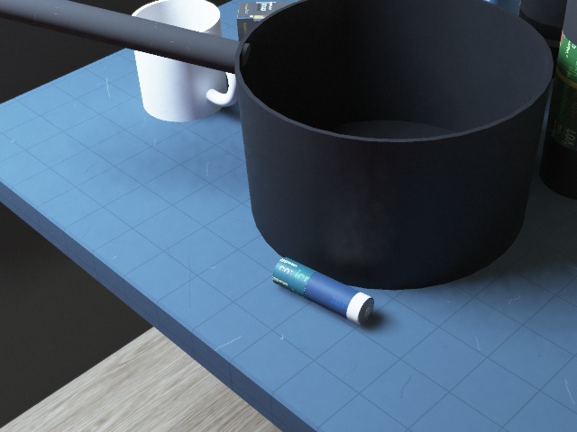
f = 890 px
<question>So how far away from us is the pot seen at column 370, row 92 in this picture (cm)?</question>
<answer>69.5 centimeters</answer>
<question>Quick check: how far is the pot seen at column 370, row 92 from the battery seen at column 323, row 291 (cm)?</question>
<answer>21.2 centimeters</answer>
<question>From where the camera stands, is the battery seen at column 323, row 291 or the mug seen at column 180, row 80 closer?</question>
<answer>the battery</answer>
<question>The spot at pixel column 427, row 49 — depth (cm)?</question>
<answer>66.6 centimeters</answer>
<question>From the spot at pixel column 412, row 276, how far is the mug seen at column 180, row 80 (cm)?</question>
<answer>26.2 centimeters</answer>
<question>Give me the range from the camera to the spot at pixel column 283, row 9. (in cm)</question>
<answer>62.3 centimeters</answer>
